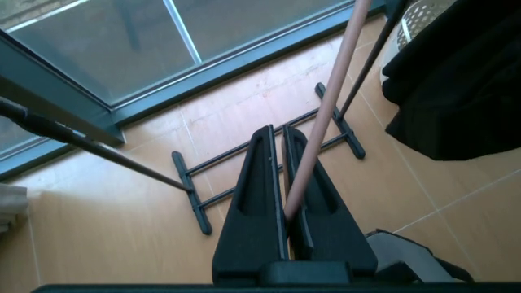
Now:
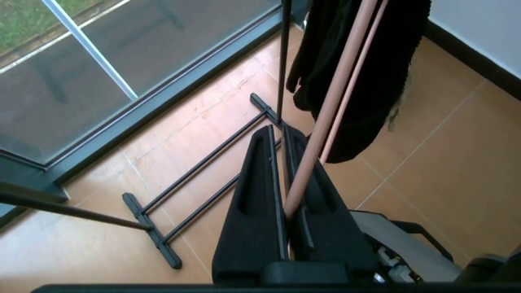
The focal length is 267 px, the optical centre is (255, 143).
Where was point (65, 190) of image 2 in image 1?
[123, 133]
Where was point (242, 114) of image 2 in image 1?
[303, 102]
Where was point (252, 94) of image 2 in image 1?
[319, 84]
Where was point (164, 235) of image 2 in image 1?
[202, 201]
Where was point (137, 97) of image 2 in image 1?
[201, 61]
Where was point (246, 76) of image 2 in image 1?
[316, 63]
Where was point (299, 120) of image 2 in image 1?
[361, 123]
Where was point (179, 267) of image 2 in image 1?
[209, 233]
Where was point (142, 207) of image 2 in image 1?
[187, 168]
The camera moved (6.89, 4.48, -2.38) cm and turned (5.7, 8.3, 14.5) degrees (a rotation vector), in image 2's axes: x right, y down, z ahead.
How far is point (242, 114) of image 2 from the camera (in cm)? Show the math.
Same point in image 1: (303, 102)
Lens distortion: small
With the camera's turn undone = (303, 102) rotated by (-5.7, -8.3, -14.5) degrees = (256, 123)
Disparity in x = 256 − 242 = 14 px
Pixels from centre = 256 − 255 = 1 px
Depth = (focal length × move right − pixels from centre × move ahead) ÷ disparity = (267 × 6.89 − 1 × (-2.38)) ÷ 14 = (1839.63 − (-2.38)) ÷ 14 = 1842.01 ÷ 14 = 131.6 cm
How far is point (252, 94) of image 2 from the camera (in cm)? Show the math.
Same point in image 1: (319, 84)
Lens distortion: small
With the camera's turn undone = (319, 84) rotated by (-5.7, -8.3, -14.5) degrees = (266, 103)
Disparity in x = 266 − 252 = 14 px
Pixels from centre = 266 − 255 = 11 px
Depth = (focal length × move right − pixels from centre × move ahead) ÷ disparity = (267 × 6.89 − 11 × (-2.38)) ÷ 14 = (1839.63 − (-26.18)) ÷ 14 = 1865.81 ÷ 14 = 133.3 cm
